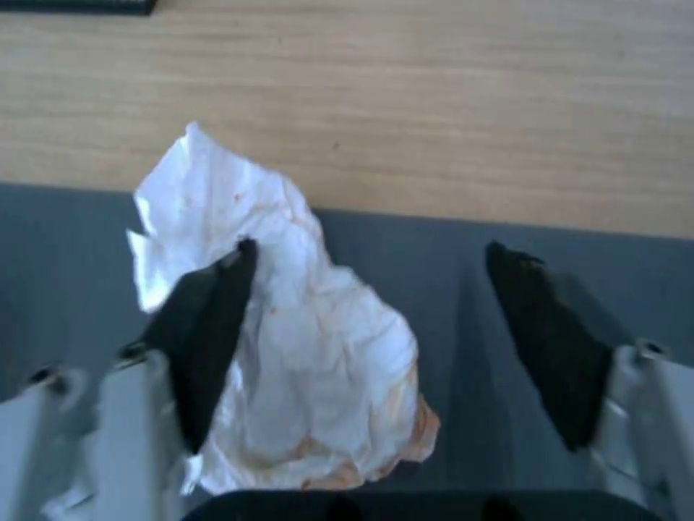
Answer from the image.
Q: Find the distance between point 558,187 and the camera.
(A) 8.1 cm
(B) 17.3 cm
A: (B) 17.3 cm
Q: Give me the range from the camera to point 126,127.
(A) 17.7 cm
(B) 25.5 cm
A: (A) 17.7 cm
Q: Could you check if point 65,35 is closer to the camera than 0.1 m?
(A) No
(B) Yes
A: (A) No
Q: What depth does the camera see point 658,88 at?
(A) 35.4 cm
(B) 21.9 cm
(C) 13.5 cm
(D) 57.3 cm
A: (B) 21.9 cm
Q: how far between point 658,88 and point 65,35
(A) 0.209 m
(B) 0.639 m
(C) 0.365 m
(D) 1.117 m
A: (C) 0.365 m
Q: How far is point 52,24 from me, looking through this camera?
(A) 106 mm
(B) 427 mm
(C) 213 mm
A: (C) 213 mm
